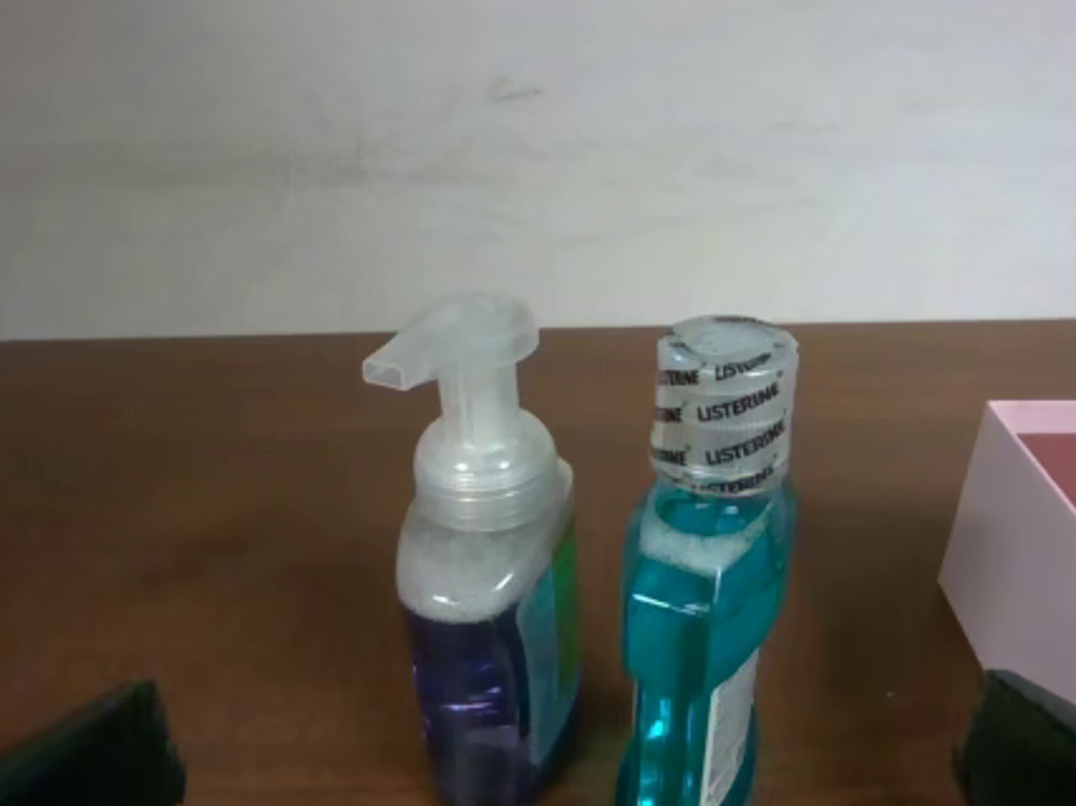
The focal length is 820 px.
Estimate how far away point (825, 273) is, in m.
0.608
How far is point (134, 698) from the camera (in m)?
0.088
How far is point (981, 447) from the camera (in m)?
0.326
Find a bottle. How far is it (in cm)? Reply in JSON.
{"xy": [487, 588], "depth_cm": 22.2}
